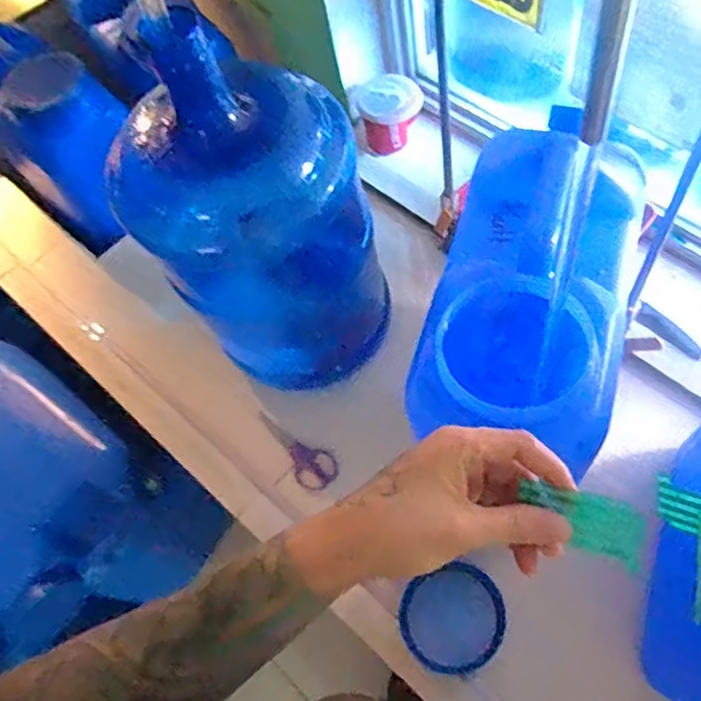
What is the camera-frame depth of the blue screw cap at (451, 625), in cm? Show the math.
Edge pixels: (454, 561), (453, 676)
Actual span parallel to the image plane ≈ 13.8 cm
Apparent span = √((454 − 453)² + (676 − 561)²) = 115 px
Focal length ≈ 600 px
Depth = focal length × actual span / apparent span = 600 × 13.8 / 115 = 72.0 cm
